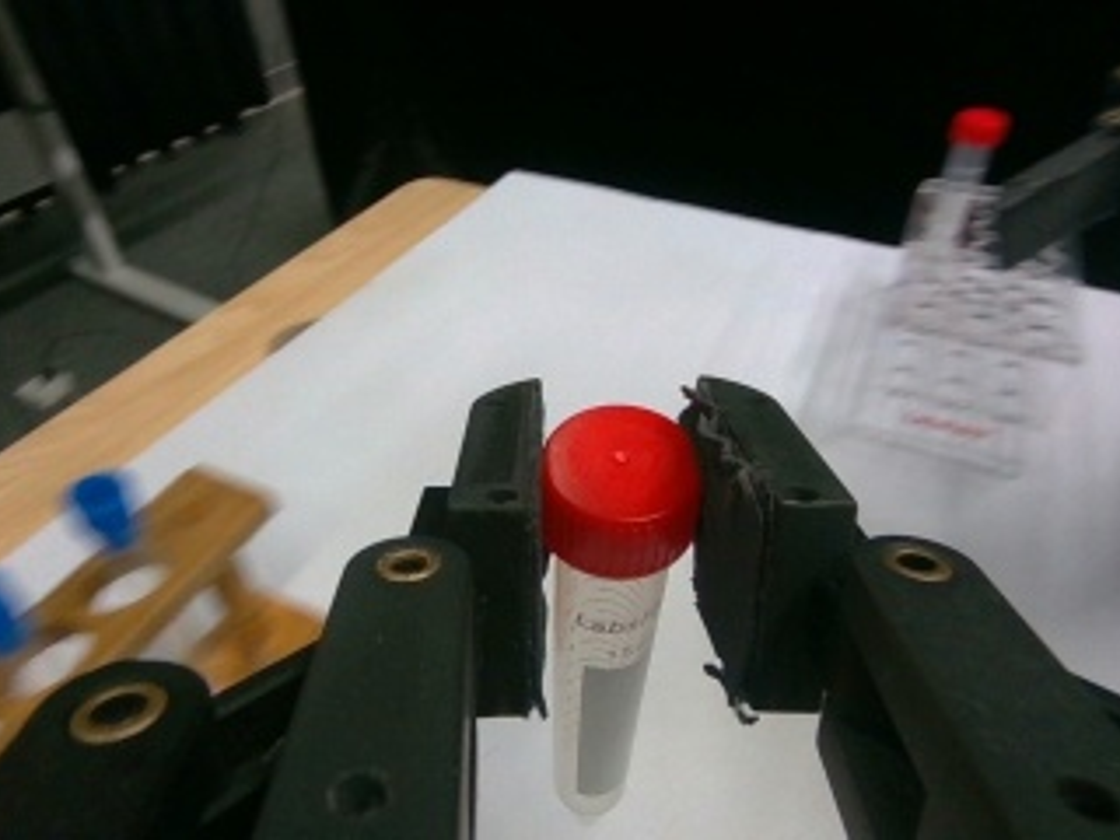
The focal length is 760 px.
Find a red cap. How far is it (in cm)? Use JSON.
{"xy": [621, 477], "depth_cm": 9.2}
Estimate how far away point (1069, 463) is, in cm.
37.4
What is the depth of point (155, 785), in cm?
5.1
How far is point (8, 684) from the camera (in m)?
0.202
